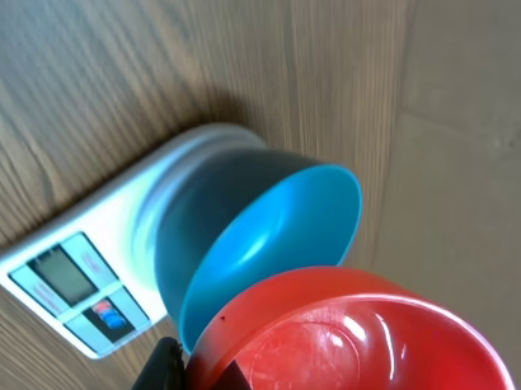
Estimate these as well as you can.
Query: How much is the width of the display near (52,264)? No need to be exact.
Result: 2 cm
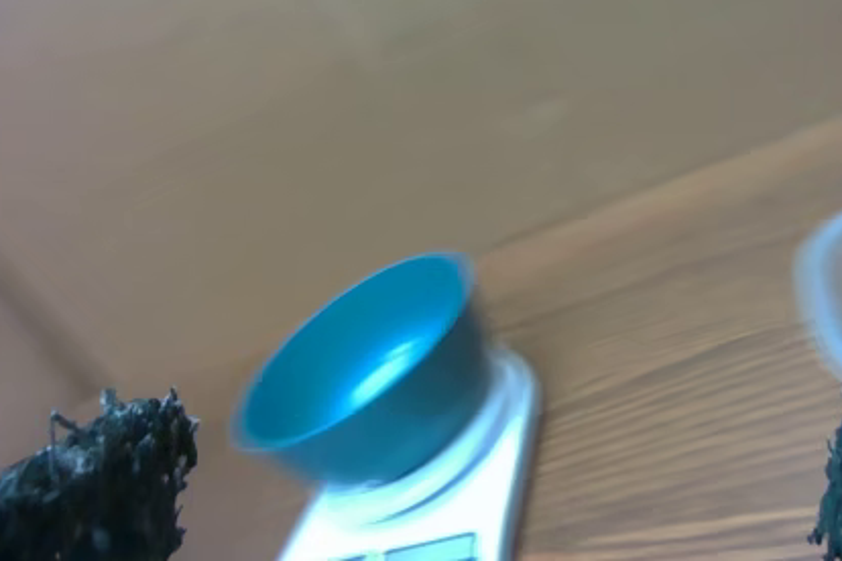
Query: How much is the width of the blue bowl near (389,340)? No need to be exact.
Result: 13 cm
